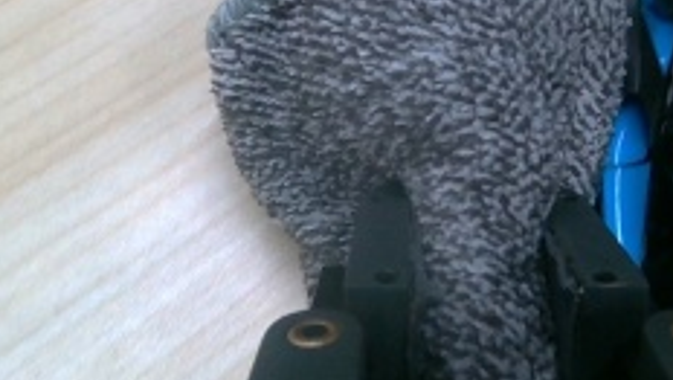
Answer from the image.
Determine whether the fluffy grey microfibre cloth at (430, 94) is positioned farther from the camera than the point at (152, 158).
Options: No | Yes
No
